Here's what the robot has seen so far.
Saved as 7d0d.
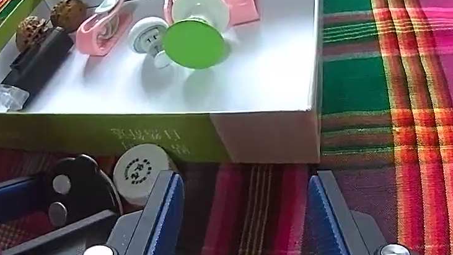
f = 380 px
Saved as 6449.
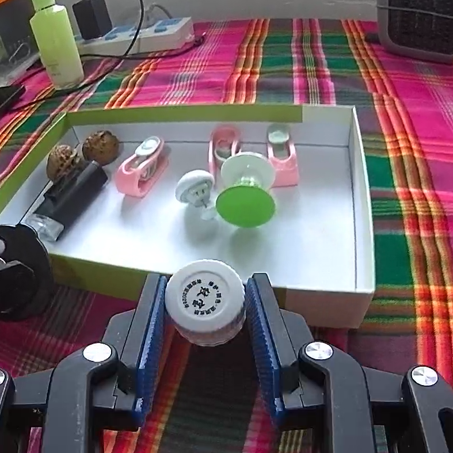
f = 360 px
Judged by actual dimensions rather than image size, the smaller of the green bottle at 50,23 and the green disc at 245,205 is the green disc.
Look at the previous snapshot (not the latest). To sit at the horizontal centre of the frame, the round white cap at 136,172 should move right.
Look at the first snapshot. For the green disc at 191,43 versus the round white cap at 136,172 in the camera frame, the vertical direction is up.
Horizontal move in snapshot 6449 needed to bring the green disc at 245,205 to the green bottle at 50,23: left.
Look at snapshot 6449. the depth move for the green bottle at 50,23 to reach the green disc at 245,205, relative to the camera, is closer
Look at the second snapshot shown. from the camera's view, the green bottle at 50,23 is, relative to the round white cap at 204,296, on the left.
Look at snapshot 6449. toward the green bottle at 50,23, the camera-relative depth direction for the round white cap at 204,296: farther
